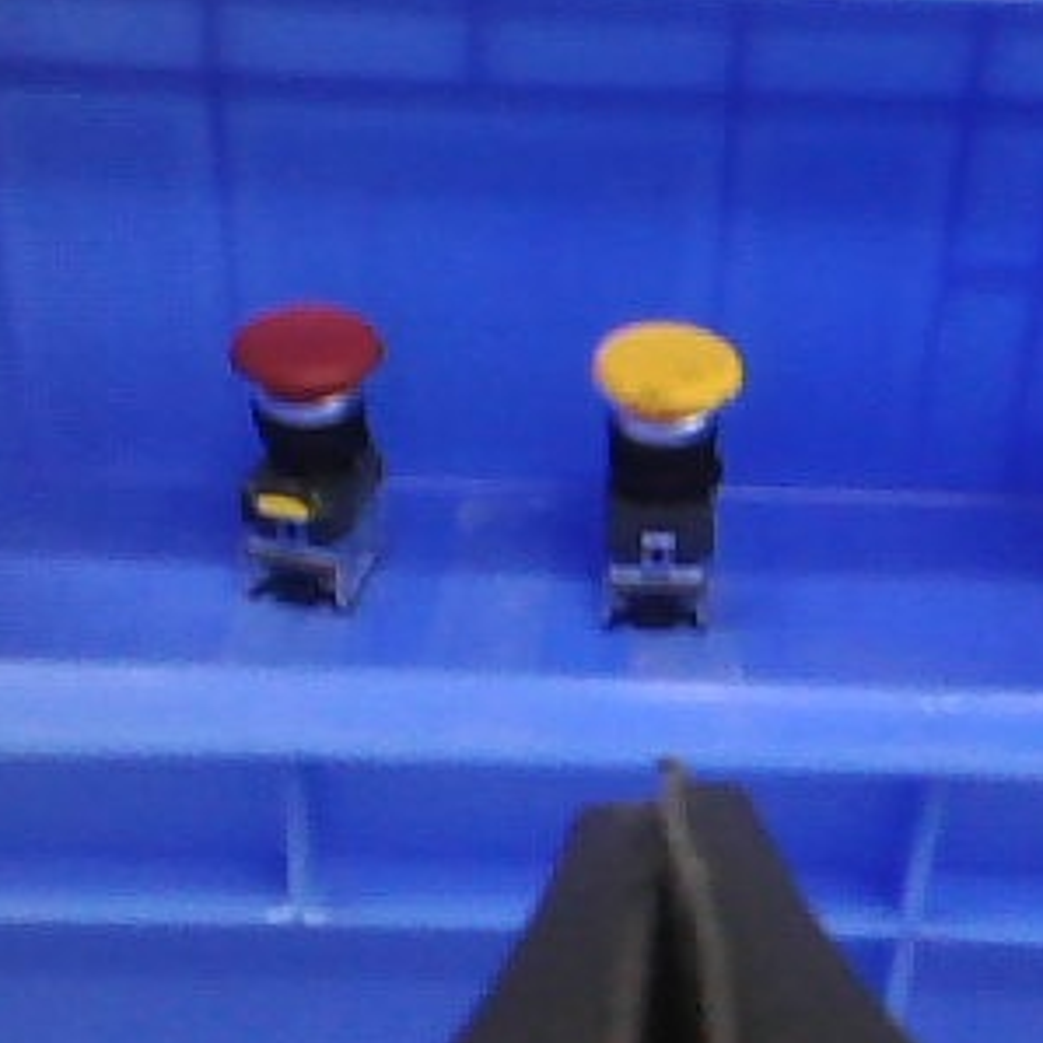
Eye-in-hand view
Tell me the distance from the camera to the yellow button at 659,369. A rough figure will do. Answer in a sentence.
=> That's 424 mm.
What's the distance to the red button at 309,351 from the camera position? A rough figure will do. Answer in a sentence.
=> It's 425 mm away.
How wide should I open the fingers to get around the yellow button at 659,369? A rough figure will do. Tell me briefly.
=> Looks like 36 mm.
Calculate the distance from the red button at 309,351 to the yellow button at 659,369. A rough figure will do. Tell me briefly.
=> Straight line: 87 mm.
